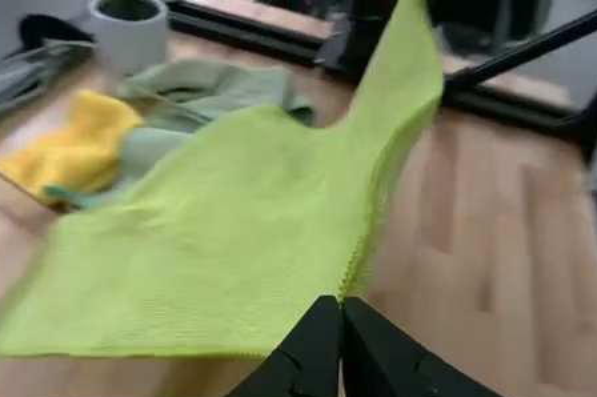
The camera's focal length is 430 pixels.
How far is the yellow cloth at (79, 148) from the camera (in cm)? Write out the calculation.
Real size ≈ 13.2 cm
Opposite edges: (29, 192), (129, 106)
Size in pixels = √((129 - 29)² + (192 - 106)²) = 132 px
Distance = focal length · real size / size in pixels = 430 · 13.2 / 132 = 43.0 cm
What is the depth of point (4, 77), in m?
0.54
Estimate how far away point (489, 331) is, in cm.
41.5
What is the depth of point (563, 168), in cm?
61.5
